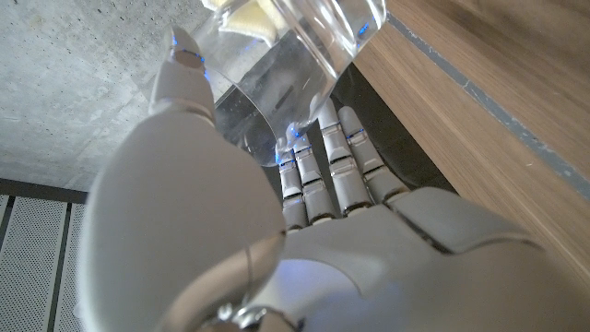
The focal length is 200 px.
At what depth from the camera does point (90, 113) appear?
91.8cm

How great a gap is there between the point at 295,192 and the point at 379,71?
0.43m

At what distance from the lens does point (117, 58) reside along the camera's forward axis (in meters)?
0.80

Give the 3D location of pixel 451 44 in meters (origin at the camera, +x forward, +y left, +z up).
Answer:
(0.224, -0.176, 0.127)

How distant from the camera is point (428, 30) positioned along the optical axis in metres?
0.25

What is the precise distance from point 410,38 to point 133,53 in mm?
970

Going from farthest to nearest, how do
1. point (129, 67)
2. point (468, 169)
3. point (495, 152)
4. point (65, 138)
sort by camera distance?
point (65, 138), point (129, 67), point (468, 169), point (495, 152)

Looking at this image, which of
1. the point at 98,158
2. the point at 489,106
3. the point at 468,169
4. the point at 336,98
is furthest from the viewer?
the point at 98,158

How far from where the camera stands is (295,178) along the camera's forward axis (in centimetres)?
15.0

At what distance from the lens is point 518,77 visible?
0.573 feet

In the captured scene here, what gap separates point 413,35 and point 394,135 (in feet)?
0.83

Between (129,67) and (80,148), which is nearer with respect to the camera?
(129,67)

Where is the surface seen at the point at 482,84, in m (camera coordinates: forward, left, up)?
(0.214, -0.200, 0.083)

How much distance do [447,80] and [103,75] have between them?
1.13m

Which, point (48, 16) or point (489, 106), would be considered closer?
point (489, 106)

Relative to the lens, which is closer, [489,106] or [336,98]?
[489,106]

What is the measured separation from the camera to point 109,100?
90.4 centimetres

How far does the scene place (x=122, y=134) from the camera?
3.431 feet

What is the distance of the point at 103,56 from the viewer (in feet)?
2.55

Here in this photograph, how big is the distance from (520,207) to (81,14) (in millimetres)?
1172

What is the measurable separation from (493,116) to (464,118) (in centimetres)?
5.0

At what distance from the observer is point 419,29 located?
0.26 metres

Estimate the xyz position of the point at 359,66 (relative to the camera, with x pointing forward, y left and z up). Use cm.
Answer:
(56.3, -19.1, 26.4)
